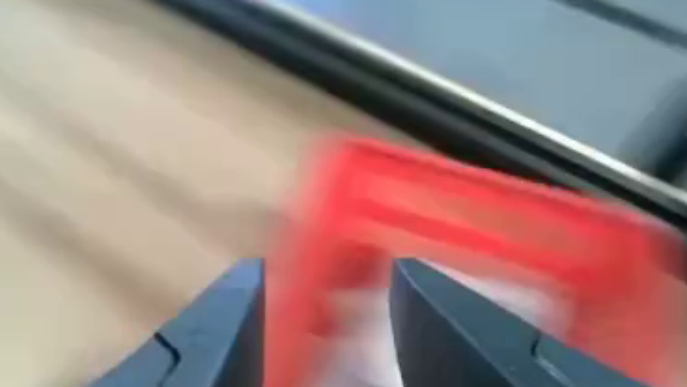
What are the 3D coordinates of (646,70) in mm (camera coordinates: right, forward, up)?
(664, 1399, 273)

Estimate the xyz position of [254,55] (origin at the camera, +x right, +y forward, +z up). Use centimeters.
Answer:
(-4.8, 31.6, 7.4)

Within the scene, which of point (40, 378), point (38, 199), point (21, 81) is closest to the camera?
point (40, 378)

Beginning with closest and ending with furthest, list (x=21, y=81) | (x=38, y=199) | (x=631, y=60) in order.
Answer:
(x=38, y=199), (x=21, y=81), (x=631, y=60)

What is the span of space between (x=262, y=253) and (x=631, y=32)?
144.8cm

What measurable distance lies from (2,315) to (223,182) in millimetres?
107

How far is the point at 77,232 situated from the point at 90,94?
0.269 feet

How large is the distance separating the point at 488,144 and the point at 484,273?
0.072 m

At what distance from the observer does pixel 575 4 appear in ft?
4.818

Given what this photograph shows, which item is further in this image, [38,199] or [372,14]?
[372,14]

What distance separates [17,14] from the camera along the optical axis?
326mm

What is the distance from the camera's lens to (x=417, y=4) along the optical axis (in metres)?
1.491

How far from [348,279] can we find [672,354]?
0.124 meters

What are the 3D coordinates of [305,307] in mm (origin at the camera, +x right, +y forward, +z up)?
(-14, 219, -41)

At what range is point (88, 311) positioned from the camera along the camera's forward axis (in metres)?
0.235

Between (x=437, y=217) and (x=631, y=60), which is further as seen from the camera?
(x=631, y=60)

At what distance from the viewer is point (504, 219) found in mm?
217

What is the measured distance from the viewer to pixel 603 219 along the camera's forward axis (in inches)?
8.16

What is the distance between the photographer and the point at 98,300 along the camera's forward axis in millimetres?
237

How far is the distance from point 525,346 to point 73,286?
0.214 meters

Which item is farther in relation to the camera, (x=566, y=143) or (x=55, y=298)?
(x=566, y=143)

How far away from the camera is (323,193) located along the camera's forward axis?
209mm

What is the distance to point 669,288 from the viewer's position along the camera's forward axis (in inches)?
10.01
